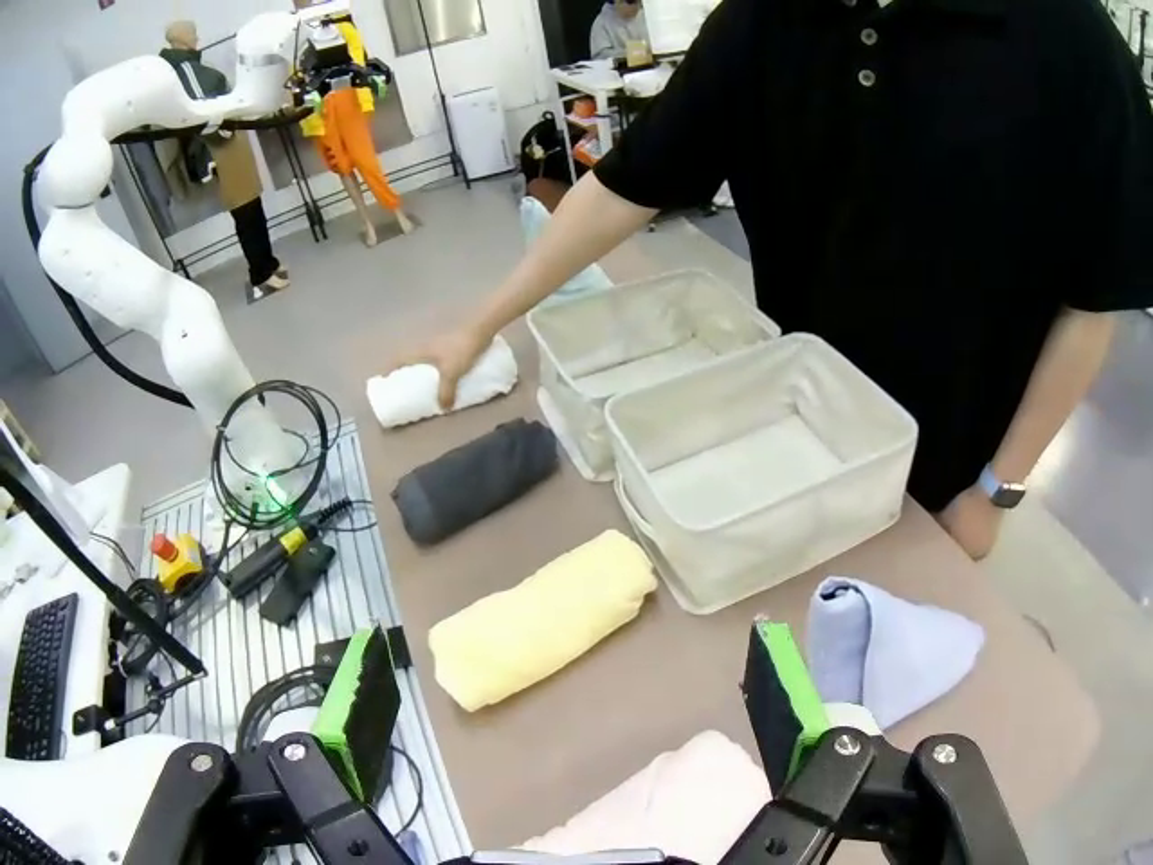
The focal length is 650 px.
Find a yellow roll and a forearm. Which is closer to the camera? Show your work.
Yellow roll: pixel (517, 635), depth ≈ 59.9 cm
Forearm: pixel (1078, 341), depth ≈ 49.9 cm
Comparison: 49.9 < 59.9
Closer: forearm
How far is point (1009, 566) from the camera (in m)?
1.549
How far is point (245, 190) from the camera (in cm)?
289.0
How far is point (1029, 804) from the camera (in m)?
0.433
